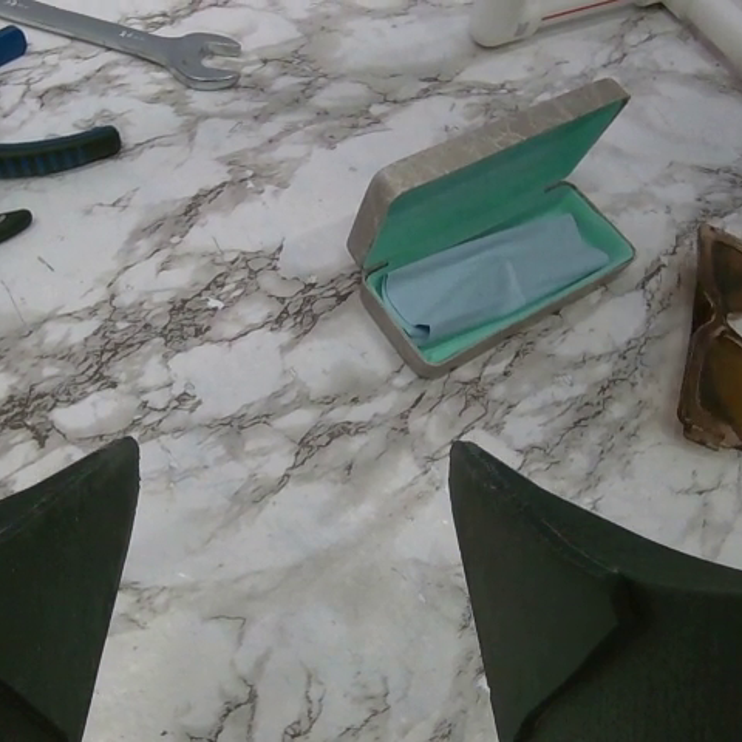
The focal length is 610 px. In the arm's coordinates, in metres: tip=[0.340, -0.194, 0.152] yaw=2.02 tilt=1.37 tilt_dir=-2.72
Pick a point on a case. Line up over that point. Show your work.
Case: pixel (492, 178)
Spot straight below the gripper: (268, 567)
Offset right in the picture ≈ 0.104 m
Offset up in the picture ≈ 0.183 m
Picture right, in the arm's axes = (cos(yaw), sin(yaw)) = (cos(2.02), sin(2.02)) = (-0.434, 0.901)
Picture up, in the arm's axes = (-sin(yaw), cos(yaw)) = (-0.901, -0.434)
Move = offset right · picture right + offset up · picture up = 0.104 · (-0.434, 0.901) + 0.183 · (-0.901, -0.434) = (-0.210, 0.014) m
Target = tip + move = (0.340, -0.194) + (-0.210, 0.014) = (0.130, -0.180) m
Distance to move = √((-0.210)² + 0.014²) = 0.210 m
Already lined up (within 0.02 m)? 0.210 ≥ 0.02, so no
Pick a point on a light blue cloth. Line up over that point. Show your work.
Light blue cloth: pixel (478, 282)
Spot straight below the gripper: (268, 567)
Offset right in the picture ≈ 0.107 m
Offset up in the picture ≈ 0.150 m
Picture right, in the arm's axes = (cos(yaw), sin(yaw)) = (cos(2.02), sin(2.02)) = (-0.434, 0.901)
Picture up, in the arm's axes = (-sin(yaw), cos(yaw)) = (-0.901, -0.434)
Move = offset right · picture right + offset up · picture up = 0.107 · (-0.434, 0.901) + 0.150 · (-0.901, -0.434) = (-0.182, 0.031) m
Target = tip + move = (0.340, -0.194) + (-0.182, 0.031) = (0.158, -0.163) m
Distance to move = √((-0.182)² + 0.031²) = 0.185 m
Already lined up (within 0.02 m)? 0.185 ≥ 0.02, so no
